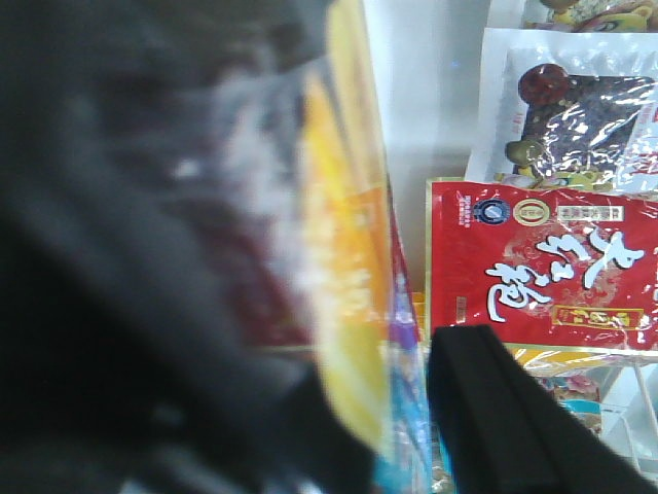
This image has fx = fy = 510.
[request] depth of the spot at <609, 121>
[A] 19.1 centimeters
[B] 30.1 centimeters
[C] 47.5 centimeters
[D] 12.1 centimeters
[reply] [B]
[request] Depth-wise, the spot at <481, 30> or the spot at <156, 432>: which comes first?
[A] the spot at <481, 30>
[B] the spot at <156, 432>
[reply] [B]
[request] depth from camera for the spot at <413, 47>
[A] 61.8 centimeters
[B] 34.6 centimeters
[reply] [B]
